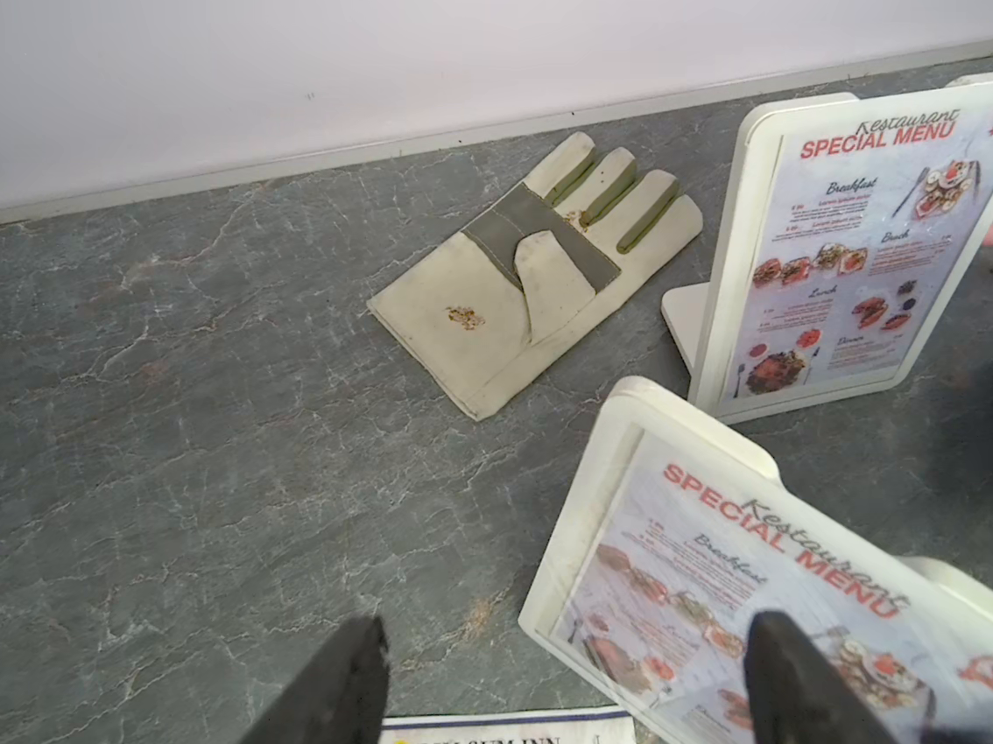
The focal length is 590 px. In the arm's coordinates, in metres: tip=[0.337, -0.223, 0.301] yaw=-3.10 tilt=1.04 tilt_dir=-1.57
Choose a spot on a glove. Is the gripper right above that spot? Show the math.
Glove: pixel (524, 280)
Going straight down, the gripper lands at: (524, 701)
Offset right in the image ≈ -0.007 m
Offset up in the image ≈ 0.265 m
Image right, in the arm's axes = (cos(yaw), sin(yaw)) = (cos(-3.10), sin(-3.10)) = (-0.999, -0.042)
Image up, in the arm's axes = (-sin(yaw), cos(yaw)) = (0.042, -0.999)
Move = offset right × image right + offset up × image up = -0.007 × (-0.999, -0.042) + 0.265 × (0.042, -0.999) = (0.018, -0.264) m
Goal = tip + move = (0.337, -0.223) + (0.018, -0.264) = (0.355, -0.487) m
Length of the move = √(0.018² + (-0.264)²) = 0.265 m
Lined up (within 0.02 m)? 0.265 ≥ 0.02, so no
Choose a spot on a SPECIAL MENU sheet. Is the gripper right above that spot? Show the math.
SPECIAL MENU sheet: pixel (777, 570)
Going straight down, the gripper lands at: (524, 701)
Offset right in the image ≈ 0.070 m
Offset up in the image ≈ 0.026 m
Image right, in the arm's axes = (cos(yaw), sin(yaw)) = (cos(-3.10), sin(-3.10)) = (-0.999, -0.042)
Image up, in the arm's axes = (-sin(yaw), cos(yaw)) = (0.042, -0.999)
Move = offset right × image right + offset up × image up = 0.070 × (-0.999, -0.042) + 0.026 × (0.042, -0.999) = (-0.069, -0.029) m
Goal = tip + move = (0.337, -0.223) + (-0.069, -0.029) = (0.268, -0.252) m
Length of the move = √((-0.069)² + (-0.029)²) = 0.075 m
Lined up (within 0.02 m)? 0.075 ≥ 0.02, so no
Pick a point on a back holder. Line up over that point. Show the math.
Back holder: pixel (745, 235)
Going straight down, the gripper lands at: (524, 701)
Offset right in the image ≈ 0.108 m
Offset up in the image ≈ 0.191 m
Image right, in the arm's axes = (cos(yaw), sin(yaw)) = (cos(-3.10), sin(-3.10)) = (-0.999, -0.042)
Image up, in the arm's axes = (-sin(yaw), cos(yaw)) = (0.042, -0.999)
Move = offset right × image right + offset up × image up = 0.108 × (-0.999, -0.042) + 0.191 × (0.042, -0.999) = (-0.100, -0.195) m
Goal = tip + move = (0.337, -0.223) + (-0.100, -0.195) = (0.237, -0.418) m
Length of the move = √((-0.100)² + (-0.195)²) = 0.219 m
Lined up before the move (within 0.02 m)? 0.219 ≥ 0.02, so no
